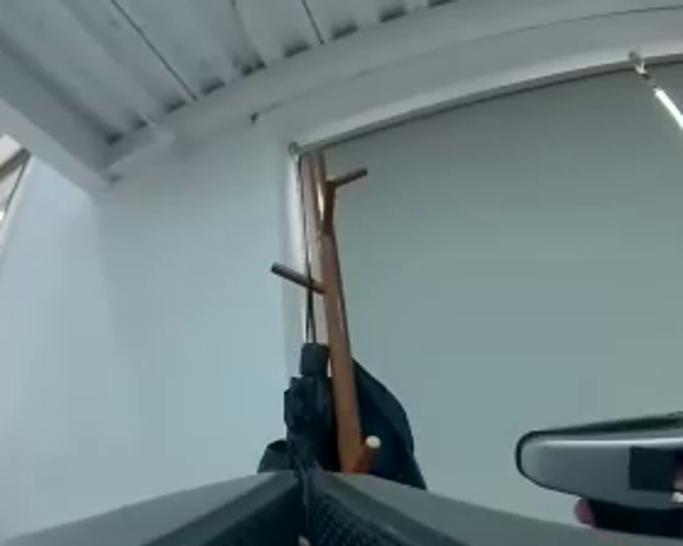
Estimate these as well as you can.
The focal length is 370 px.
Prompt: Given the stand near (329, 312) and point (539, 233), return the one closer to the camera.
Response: the stand near (329, 312)

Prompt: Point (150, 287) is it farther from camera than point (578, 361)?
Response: yes

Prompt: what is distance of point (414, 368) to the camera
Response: 1261 mm

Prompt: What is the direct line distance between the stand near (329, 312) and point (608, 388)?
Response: 1109 mm

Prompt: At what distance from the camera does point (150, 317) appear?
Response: 1390 mm

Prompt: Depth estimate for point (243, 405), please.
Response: 1129 mm

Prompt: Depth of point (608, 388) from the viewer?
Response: 1078 mm

